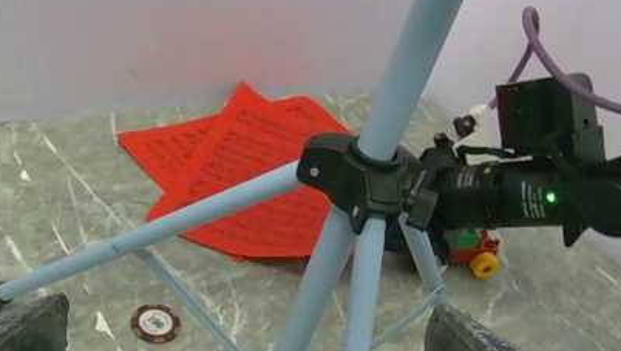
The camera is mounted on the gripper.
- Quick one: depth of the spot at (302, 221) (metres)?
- Around 0.687 m
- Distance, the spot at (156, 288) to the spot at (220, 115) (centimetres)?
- Around 30.2 cm
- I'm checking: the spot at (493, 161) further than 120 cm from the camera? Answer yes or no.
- No
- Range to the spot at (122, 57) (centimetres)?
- Around 73.0 cm
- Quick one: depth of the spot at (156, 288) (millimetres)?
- Around 557 mm
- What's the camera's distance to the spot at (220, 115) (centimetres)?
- Around 80.7 cm
